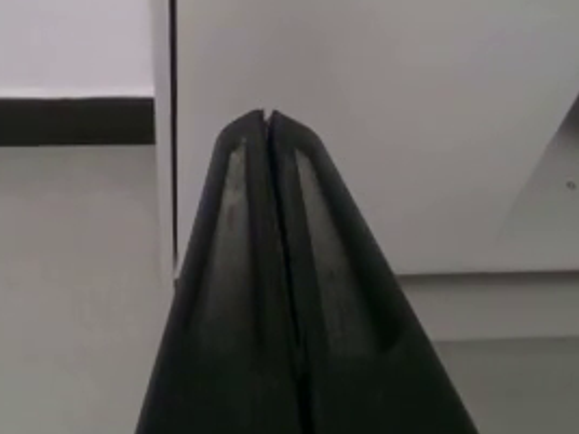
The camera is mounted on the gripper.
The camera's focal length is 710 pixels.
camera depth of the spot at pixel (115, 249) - 58.7 cm
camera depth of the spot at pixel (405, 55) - 32.1 cm
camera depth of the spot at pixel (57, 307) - 55.3 cm
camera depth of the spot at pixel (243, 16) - 28.8 cm
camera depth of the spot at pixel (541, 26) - 31.9 cm
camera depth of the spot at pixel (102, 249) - 58.5 cm
